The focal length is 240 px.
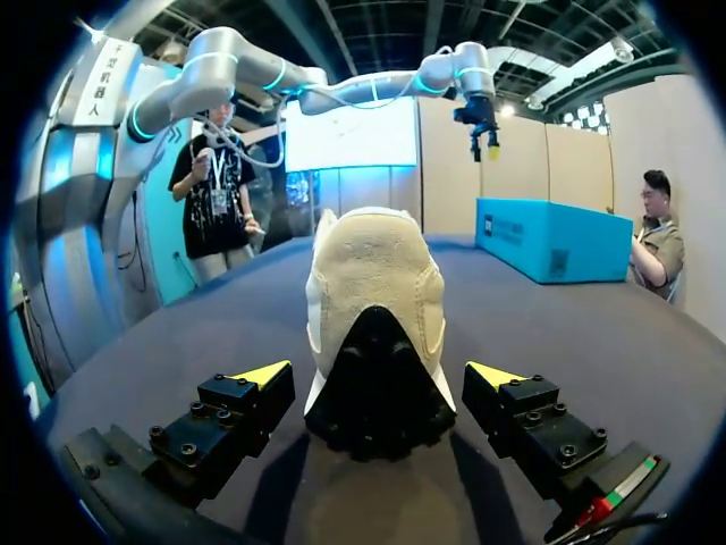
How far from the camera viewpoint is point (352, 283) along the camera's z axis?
94mm

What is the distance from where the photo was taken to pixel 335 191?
2.165m

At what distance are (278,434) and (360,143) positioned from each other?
1.923 meters

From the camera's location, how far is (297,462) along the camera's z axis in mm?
98

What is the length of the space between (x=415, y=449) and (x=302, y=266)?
45.1 centimetres

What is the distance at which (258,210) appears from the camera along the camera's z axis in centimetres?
222.9

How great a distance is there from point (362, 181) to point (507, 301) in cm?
194.8

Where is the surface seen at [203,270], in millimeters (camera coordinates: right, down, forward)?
(-903, -43, 990)

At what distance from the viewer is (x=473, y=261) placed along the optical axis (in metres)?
0.493

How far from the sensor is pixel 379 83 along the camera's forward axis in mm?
544

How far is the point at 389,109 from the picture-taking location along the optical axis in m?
1.549

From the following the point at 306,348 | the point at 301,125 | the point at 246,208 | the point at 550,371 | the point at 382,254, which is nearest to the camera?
the point at 382,254

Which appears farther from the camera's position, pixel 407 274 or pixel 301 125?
pixel 301 125

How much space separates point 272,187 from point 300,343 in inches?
94.32

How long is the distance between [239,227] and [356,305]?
4.225 feet

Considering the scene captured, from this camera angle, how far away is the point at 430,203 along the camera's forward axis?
1.914m

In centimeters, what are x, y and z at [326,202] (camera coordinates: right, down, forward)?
(-51.7, -74.8, 221.8)

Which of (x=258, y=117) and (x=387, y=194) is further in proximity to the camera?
(x=258, y=117)

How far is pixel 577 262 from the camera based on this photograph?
0.325 meters

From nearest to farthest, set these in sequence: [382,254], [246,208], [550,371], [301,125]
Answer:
[382,254], [550,371], [246,208], [301,125]

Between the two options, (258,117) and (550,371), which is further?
(258,117)

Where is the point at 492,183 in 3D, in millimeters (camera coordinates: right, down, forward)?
(1089, -917, 1973)

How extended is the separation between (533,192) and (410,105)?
1.489 meters
